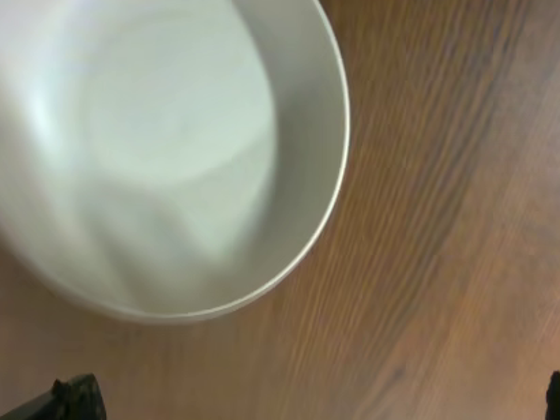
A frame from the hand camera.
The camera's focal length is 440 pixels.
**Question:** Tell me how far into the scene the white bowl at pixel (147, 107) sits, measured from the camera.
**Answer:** 25.1 centimeters

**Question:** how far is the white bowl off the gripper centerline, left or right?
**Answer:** left 9.6 centimeters

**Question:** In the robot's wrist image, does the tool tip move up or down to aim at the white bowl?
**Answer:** up

